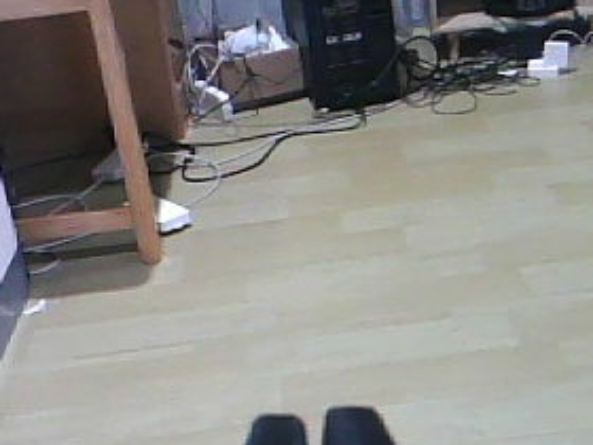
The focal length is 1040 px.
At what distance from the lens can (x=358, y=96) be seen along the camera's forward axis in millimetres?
2973

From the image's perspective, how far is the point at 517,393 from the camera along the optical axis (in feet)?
5.464

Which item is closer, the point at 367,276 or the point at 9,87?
the point at 367,276

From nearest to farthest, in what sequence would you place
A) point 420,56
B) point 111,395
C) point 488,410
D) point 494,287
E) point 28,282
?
point 488,410 < point 111,395 < point 494,287 < point 28,282 < point 420,56

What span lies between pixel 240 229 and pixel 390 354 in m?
0.645

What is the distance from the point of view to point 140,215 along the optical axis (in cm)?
218.9

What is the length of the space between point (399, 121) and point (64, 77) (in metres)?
0.918

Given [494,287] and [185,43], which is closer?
[494,287]

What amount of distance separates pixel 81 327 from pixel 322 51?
1.213m

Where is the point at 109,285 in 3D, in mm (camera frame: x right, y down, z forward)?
(-387, 130, 2179)

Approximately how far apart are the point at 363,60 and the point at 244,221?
0.779m

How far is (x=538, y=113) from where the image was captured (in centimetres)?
279.4

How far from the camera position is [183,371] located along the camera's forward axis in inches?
72.42

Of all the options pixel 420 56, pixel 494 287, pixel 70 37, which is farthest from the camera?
pixel 420 56

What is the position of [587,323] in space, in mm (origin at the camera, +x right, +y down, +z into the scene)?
(510, 176, 1827)

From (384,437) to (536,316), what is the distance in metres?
1.809

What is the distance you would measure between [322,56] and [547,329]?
4.344 ft

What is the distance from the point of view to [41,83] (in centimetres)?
285.7

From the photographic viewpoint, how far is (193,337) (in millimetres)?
1944

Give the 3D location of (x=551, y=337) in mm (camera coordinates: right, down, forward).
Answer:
(440, 199, 1797)

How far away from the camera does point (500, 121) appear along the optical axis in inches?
109.32

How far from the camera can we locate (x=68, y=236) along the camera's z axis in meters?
2.224

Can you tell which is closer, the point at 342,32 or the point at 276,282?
the point at 276,282
